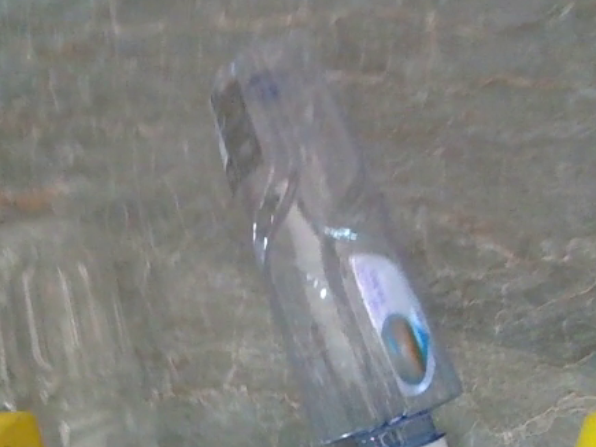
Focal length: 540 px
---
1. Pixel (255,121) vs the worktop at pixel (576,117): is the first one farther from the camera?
nope
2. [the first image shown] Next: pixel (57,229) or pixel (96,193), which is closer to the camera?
pixel (57,229)
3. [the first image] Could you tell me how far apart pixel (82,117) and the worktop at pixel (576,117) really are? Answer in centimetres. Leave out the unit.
24.3
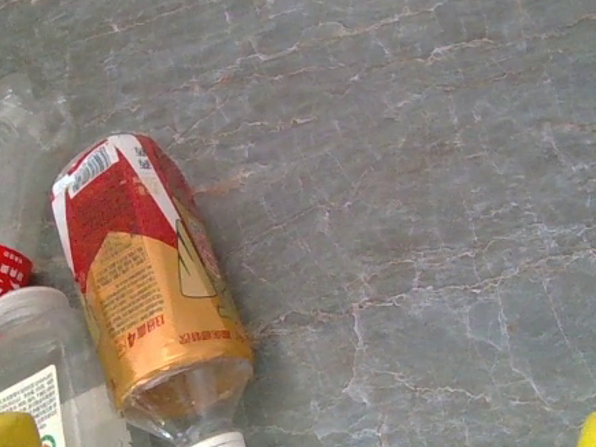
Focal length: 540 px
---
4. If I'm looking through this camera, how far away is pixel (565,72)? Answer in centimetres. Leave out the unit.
29.8
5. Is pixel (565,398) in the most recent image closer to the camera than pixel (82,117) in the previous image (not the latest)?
yep
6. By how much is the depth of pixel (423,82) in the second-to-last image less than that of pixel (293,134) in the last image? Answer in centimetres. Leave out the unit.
7.2
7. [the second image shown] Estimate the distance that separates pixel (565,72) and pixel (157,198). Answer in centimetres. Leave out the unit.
23.3
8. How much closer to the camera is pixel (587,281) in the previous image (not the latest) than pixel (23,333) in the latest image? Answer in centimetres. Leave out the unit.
4.1
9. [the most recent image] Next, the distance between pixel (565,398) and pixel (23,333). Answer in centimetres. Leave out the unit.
25.4
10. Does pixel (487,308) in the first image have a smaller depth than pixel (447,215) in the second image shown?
yep
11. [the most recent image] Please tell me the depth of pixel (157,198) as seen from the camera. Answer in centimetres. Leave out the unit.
26.6
